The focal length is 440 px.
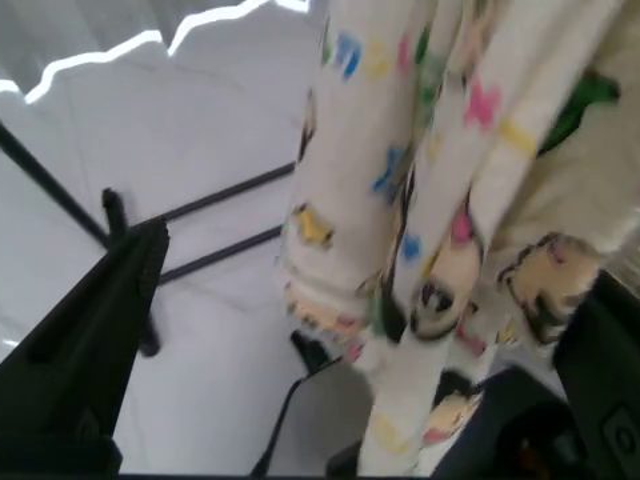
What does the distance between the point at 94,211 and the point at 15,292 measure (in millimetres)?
233

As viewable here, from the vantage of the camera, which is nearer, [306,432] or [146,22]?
[306,432]

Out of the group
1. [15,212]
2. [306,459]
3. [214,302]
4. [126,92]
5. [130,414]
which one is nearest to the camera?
[306,459]

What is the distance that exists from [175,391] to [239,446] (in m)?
0.150

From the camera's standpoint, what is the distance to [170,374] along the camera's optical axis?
0.773 metres

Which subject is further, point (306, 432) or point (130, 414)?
point (130, 414)

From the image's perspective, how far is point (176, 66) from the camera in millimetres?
1214

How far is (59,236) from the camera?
93.5 centimetres

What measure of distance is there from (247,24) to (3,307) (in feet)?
3.294

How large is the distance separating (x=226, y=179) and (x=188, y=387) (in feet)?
1.554

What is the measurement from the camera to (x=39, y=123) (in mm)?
1114

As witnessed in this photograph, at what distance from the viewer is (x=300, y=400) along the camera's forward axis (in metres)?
0.505

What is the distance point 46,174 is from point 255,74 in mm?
709

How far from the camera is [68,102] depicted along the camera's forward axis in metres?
1.151

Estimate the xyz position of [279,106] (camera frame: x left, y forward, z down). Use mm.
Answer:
(105, 1124, -346)

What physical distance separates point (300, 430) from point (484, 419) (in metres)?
0.211

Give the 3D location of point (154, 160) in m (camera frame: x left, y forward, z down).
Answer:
(0.404, 1.042, -0.193)

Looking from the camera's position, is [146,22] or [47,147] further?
[146,22]

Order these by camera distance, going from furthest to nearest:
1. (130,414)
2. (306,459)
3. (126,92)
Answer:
(126,92), (130,414), (306,459)

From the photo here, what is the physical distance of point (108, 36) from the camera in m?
1.237

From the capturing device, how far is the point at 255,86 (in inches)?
45.83

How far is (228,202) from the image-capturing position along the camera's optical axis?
962 millimetres

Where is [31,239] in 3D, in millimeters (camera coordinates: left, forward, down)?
(641, 932, -1)
